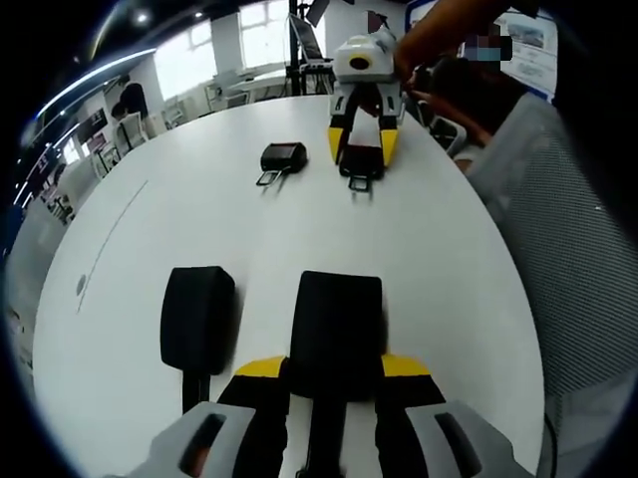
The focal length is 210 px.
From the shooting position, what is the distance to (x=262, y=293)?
152 mm

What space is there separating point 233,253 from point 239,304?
0.166ft

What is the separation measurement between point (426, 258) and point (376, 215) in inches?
2.45

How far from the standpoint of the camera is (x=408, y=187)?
0.22m

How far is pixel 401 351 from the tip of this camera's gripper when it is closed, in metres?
0.04

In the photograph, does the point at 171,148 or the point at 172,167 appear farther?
the point at 171,148

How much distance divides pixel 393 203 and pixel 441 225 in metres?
0.05

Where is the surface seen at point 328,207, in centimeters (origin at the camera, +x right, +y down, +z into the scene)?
(-0.1, -4.7, 20.2)

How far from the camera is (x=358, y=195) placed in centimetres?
21.2

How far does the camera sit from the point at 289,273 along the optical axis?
0.16 m

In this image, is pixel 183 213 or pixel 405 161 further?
pixel 405 161

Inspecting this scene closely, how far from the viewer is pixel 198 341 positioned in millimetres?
106

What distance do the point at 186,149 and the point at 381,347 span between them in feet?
1.70

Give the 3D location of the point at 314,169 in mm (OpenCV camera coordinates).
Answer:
(-18, -106, 245)

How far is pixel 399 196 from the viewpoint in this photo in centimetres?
21.0

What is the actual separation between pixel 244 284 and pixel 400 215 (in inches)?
6.04

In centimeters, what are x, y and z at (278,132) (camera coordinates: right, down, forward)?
(-9.3, -22.5, 33.1)

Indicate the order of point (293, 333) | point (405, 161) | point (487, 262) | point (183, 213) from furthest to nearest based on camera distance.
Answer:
point (405, 161) → point (183, 213) → point (487, 262) → point (293, 333)

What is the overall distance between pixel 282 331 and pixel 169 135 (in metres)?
0.80

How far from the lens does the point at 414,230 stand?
0.597 feet

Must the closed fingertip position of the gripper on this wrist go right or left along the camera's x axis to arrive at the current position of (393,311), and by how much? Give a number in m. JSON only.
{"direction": "right", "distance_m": 0.041}

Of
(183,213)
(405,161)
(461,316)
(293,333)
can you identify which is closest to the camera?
(293,333)

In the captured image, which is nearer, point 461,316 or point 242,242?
point 461,316

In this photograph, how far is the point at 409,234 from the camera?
7.06 inches

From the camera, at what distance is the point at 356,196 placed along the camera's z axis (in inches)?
8.31

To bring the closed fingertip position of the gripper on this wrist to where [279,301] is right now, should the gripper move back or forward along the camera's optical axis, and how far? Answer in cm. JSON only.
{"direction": "forward", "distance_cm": 3.2}

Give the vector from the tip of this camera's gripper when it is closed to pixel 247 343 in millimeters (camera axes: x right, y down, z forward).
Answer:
(-60, 2, 14)
